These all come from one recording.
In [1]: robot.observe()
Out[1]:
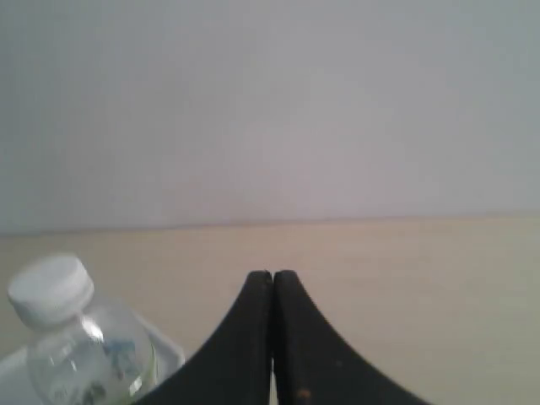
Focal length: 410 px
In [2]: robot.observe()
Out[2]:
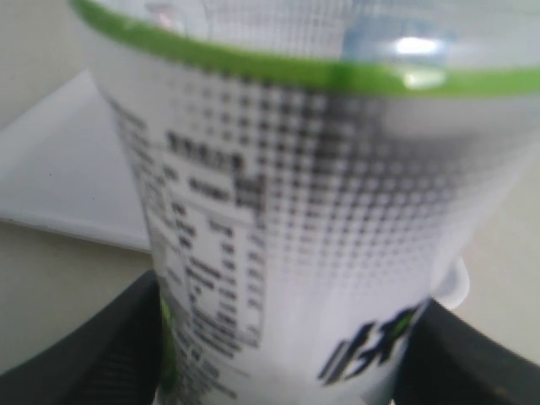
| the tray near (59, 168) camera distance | 24.2 cm |
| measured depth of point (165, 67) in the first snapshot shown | 54.4 cm |
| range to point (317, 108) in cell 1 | 54.5 cm |
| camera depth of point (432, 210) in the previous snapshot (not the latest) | 60.8 cm |
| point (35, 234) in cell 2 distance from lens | 20.4 cm |
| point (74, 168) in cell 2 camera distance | 24.4 cm |
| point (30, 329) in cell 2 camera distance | 16.8 cm |
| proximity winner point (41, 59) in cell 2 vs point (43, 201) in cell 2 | point (43, 201) in cell 2 |
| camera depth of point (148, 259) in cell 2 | 20.3 cm |
